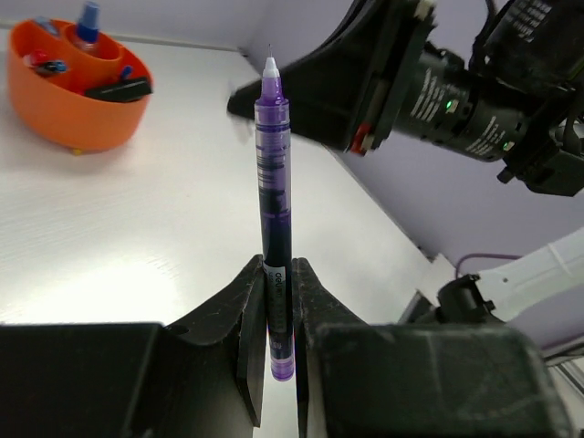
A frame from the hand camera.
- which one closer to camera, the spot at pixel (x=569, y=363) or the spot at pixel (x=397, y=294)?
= spot at pixel (x=397, y=294)
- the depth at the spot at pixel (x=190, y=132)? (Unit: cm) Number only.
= 58.7
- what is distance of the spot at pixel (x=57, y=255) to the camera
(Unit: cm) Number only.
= 35.4
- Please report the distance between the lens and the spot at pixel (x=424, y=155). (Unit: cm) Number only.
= 77.8
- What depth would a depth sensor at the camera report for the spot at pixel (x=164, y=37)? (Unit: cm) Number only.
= 72.5
